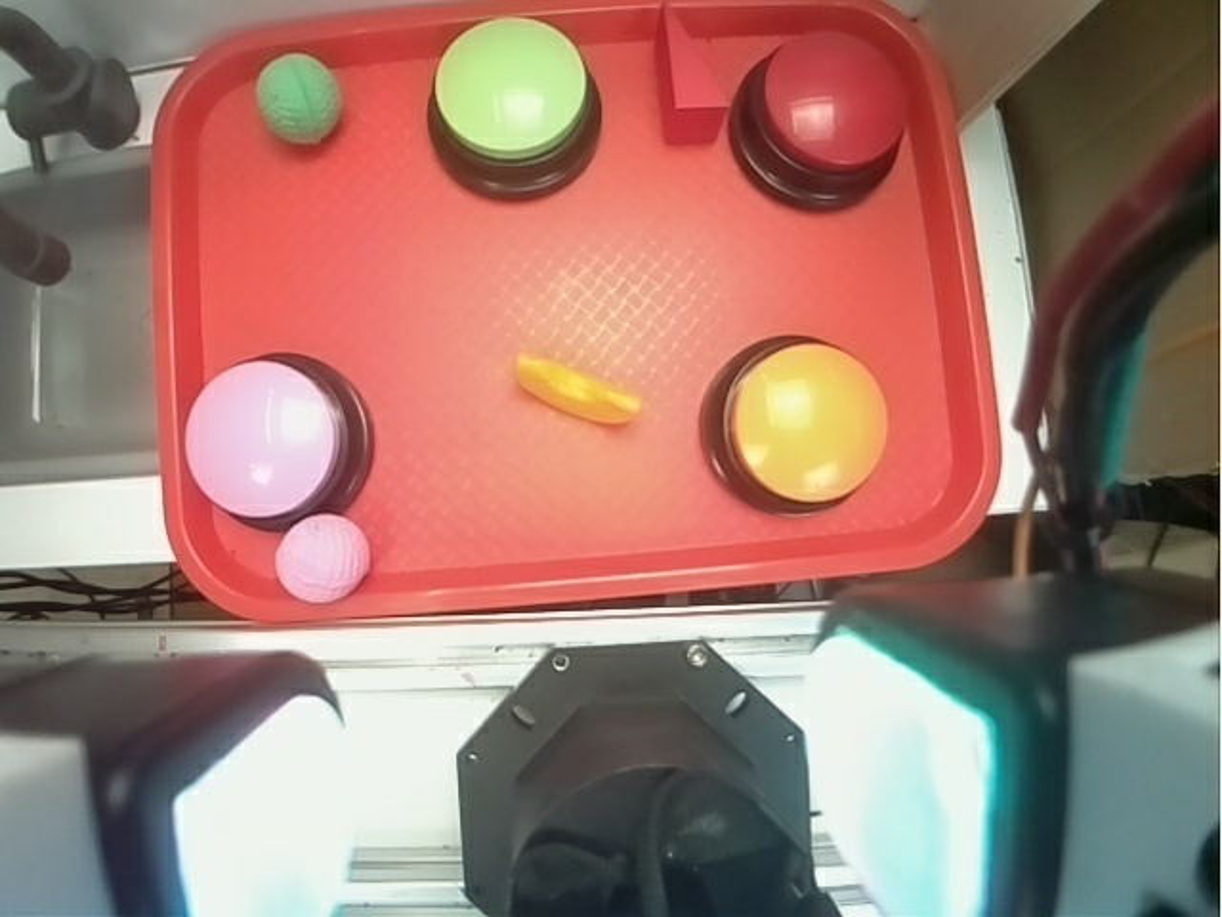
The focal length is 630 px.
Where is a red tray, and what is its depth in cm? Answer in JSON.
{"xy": [965, 325], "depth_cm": 31.2}
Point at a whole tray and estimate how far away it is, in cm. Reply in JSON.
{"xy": [573, 526], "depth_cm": 31.3}
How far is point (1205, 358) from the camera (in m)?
0.25
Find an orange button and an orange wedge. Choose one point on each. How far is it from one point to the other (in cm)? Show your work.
Orange button: pixel (808, 421), depth ≈ 28.1 cm
Orange wedge: pixel (577, 390), depth ≈ 29.4 cm
Offset across the image ≈ 10.5 cm
Depth offset = 29.4 - 28.1 = 1.3 cm
Straight-line distance = sqrt(offset across the image^2 + depth offset^2) = sqrt(10.5^2 + 1.3^2) = 10.6 cm
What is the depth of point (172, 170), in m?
0.31
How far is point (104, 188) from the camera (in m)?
0.32
